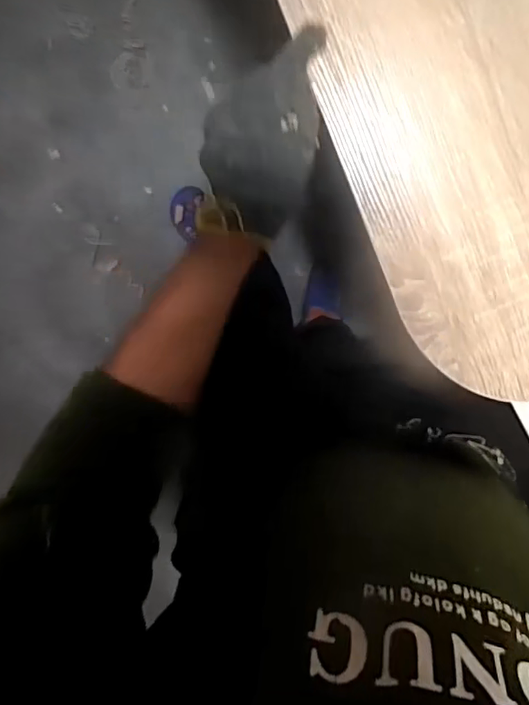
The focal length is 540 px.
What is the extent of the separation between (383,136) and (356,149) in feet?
0.073

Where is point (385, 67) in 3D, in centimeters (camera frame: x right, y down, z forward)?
(9.0, -21.1, 34.7)

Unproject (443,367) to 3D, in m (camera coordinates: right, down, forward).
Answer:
(0.147, 0.004, 0.416)

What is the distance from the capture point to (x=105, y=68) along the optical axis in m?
1.092

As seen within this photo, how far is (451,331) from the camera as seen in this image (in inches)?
15.97

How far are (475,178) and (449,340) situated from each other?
127 mm

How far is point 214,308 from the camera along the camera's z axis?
14.89 inches

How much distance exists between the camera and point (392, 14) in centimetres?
33.6

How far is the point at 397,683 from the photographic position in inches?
8.24

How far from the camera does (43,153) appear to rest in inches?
46.52

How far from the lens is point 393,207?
0.379 meters

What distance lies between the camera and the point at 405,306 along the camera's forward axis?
400 mm

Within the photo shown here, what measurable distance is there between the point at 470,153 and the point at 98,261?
99.3cm

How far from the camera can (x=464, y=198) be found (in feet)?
1.226

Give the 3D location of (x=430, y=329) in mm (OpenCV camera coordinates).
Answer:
(135, -25, 406)
